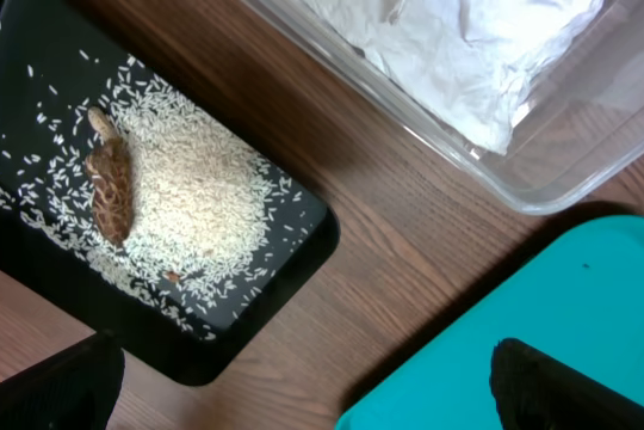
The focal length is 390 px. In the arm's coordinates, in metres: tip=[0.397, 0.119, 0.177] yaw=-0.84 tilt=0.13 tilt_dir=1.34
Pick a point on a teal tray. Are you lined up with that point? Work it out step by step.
Teal tray: pixel (592, 303)
Spot straight below the gripper: (329, 175)
Error right in the picture ≈ 0.194 m
Error up in the picture ≈ -0.089 m
Picture right, in the arm's axes = (cos(yaw), sin(yaw)) = (cos(-0.84), sin(-0.84)) = (0.667, -0.745)
Picture up, in the arm's axes = (-sin(yaw), cos(yaw)) = (0.745, 0.667)
Move = error right × picture right + error up × picture up = 0.194 × (0.667, -0.745) + (-0.089) × (0.745, 0.667) = (0.063, -0.204) m
Goal = tip + move = (0.397, 0.119) + (0.063, -0.204) = (0.460, -0.085) m
Distance to move = √(0.063² + (-0.204)²) = 0.214 m
Lined up (within 0.02 m)? 0.214 ≥ 0.02, so no
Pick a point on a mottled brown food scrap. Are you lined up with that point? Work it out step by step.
Mottled brown food scrap: pixel (107, 160)
Spot straight below the gripper: (329, 175)
Error right in the picture ≈ -0.143 m
Error up in the picture ≈ 0.013 m
Picture right, in the arm's axes = (cos(yaw), sin(yaw)) = (cos(-0.84), sin(-0.84)) = (0.667, -0.745)
Picture up, in the arm's axes = (-sin(yaw), cos(yaw)) = (0.745, 0.667)
Move = error right × picture right + error up × picture up = -0.143 × (0.667, -0.745) + 0.013 × (0.745, 0.667) = (-0.086, 0.115) m
Goal = tip + move = (0.397, 0.119) + (-0.086, 0.115) = (0.311, 0.234) m
Distance to move = √((-0.086)² + 0.115²) = 0.144 m
Lined up (within 0.02 m)? 0.144 ≥ 0.02, so no
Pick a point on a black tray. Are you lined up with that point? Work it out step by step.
Black tray: pixel (41, 37)
Spot straight below the gripper: (329, 175)
Error right in the picture ≈ -0.186 m
Error up in the picture ≈ 0.088 m
Picture right, in the arm's axes = (cos(yaw), sin(yaw)) = (cos(-0.84), sin(-0.84)) = (0.667, -0.745)
Picture up, in the arm's axes = (-sin(yaw), cos(yaw)) = (0.745, 0.667)
Move = error right × picture right + error up × picture up = -0.186 × (0.667, -0.745) + 0.088 × (0.745, 0.667) = (-0.059, 0.197) m
Goal = tip + move = (0.397, 0.119) + (-0.059, 0.197) = (0.338, 0.316) m
Distance to move = √((-0.059)² + 0.197²) = 0.206 m
Lined up (within 0.02 m)? 0.206 ≥ 0.02, so no
